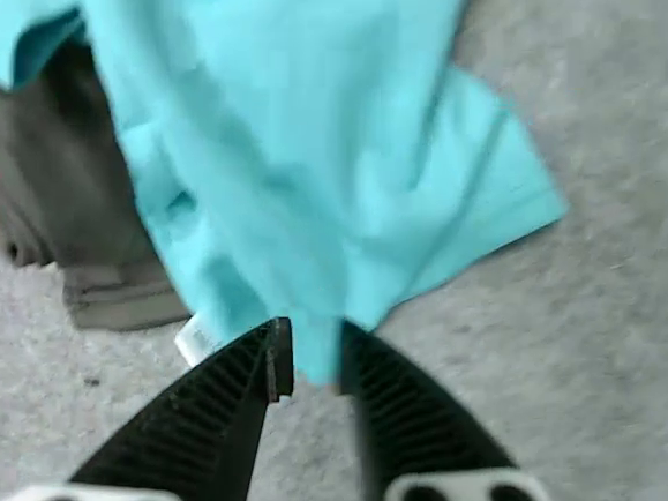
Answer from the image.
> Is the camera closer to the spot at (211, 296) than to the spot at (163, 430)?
No
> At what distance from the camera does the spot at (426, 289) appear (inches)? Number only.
8.4
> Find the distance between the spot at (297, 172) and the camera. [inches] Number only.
7.7
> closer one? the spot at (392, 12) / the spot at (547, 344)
spot at (392, 12)
